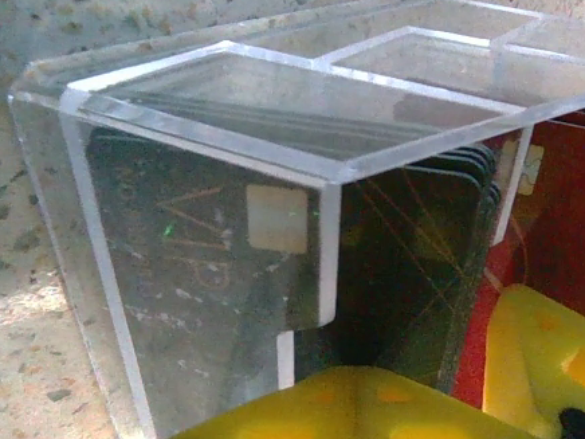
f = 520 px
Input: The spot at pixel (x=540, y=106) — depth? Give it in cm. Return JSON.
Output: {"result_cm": 7.1}
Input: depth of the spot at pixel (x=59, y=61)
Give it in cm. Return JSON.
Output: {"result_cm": 7.7}
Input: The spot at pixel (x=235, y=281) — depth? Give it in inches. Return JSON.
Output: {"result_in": 3.0}
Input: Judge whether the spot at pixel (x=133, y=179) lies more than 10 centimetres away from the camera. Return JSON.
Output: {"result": false}
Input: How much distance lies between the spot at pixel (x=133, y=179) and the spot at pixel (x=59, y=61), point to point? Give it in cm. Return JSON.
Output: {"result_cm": 2.1}
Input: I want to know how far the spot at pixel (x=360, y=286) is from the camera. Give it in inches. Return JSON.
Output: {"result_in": 3.1}
